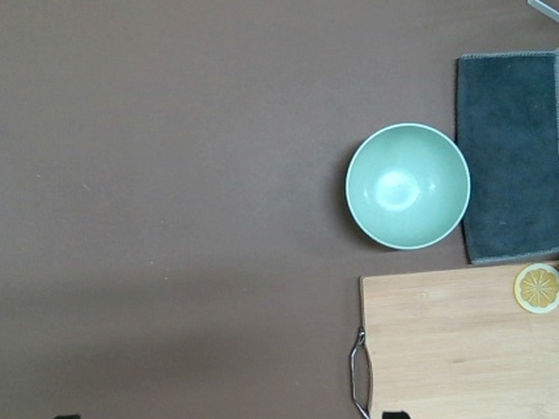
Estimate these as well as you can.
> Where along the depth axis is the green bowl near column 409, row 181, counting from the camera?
22.7 inches
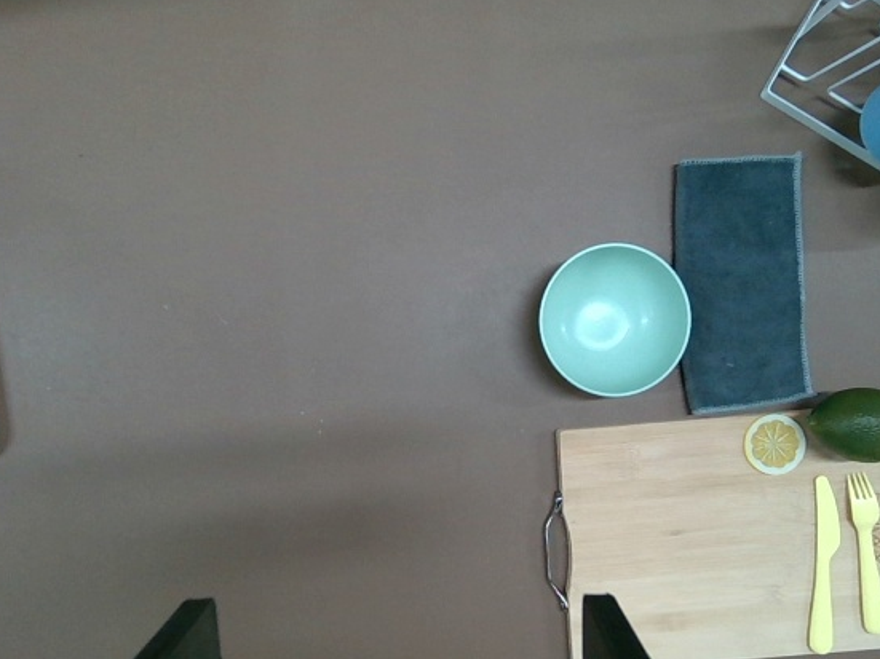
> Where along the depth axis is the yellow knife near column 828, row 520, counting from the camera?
23.1 inches
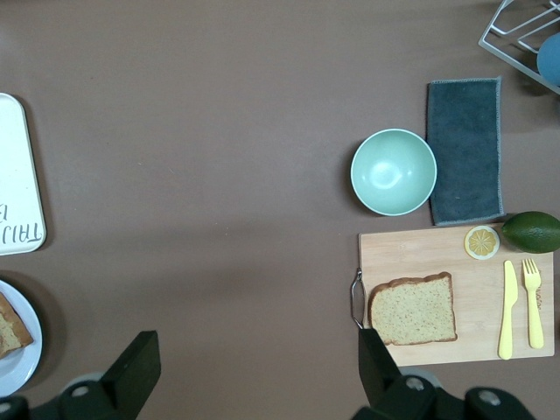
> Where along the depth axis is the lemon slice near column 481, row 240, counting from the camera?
22.3 inches
